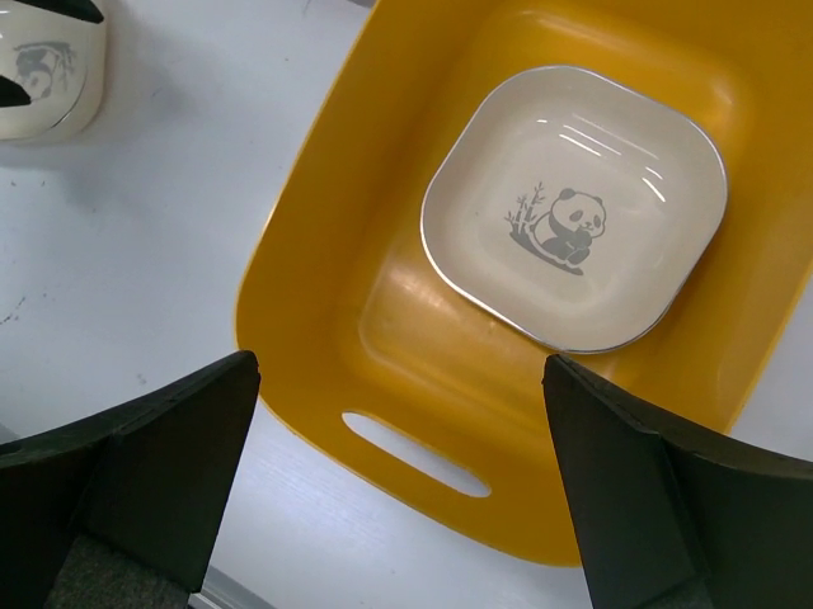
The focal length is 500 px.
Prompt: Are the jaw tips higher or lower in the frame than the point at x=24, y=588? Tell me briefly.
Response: The jaw tips are higher in the frame.

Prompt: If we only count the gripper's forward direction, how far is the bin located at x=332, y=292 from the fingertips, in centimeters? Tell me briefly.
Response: 12.3 centimeters.

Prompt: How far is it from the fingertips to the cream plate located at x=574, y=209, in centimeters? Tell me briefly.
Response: roughly 19.1 centimeters

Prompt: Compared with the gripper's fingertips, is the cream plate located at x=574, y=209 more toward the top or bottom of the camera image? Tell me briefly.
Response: The cream plate located at x=574, y=209 is closer to the top edge than the gripper's fingertips.

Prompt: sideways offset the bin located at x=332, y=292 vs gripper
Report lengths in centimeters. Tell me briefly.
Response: 4.8 centimeters to the left, approximately.

